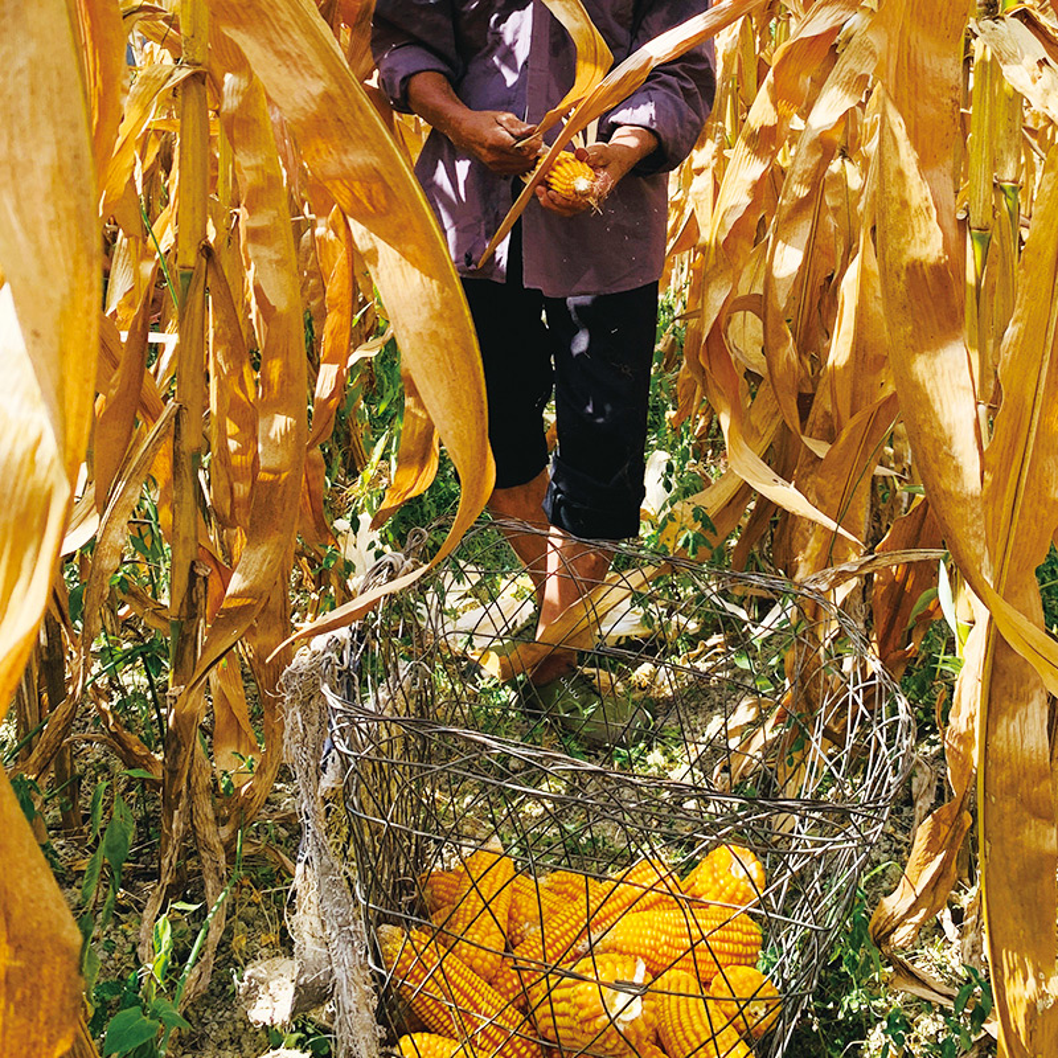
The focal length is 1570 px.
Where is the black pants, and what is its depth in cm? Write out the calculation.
Position in the image: (585, 397)
Edge pixels: (516, 246), (606, 537)
Size in the image = sqrt((606 - 516)^2 + (537 - 246)^2) = 305 px
Physical size: about 48.4 cm
Depth = focal length * physical size / size in the image = 1570 * 48.4 / 305 = 249.1 cm
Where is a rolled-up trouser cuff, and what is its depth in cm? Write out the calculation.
Position in the image: (593, 503)
Edge pixels: (546, 495), (638, 512)
Size in the image = sqrt((638 - 546)^2 + (512 - 495)^2) = 94 px
Physical size: about 14.9 cm
Depth = focal length * physical size / size in the image = 1570 * 14.9 / 94 = 248.9 cm
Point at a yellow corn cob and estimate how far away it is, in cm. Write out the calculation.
Position in the image: (685, 939)
Edge pixels: (601, 938), (759, 942)
Size in the image = sqrt((759 - 601)^2 + (942 - 938)^2) = 158 px
Physical size: about 19.4 cm
Depth = focal length * physical size / size in the image = 1570 * 19.4 / 158 = 192.8 cm
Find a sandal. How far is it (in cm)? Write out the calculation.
Position in the image: (585, 709)
Edge pixels: (523, 687), (639, 728)
Size in the image = sqrt((639 - 523)^2 + (728 - 687)^2) = 123 px
Physical size: about 19.6 cm
Depth = focal length * physical size / size in the image = 1570 * 19.6 / 123 = 250.2 cm
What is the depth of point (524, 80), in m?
2.282
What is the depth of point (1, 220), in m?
1.198
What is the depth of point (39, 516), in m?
1.178
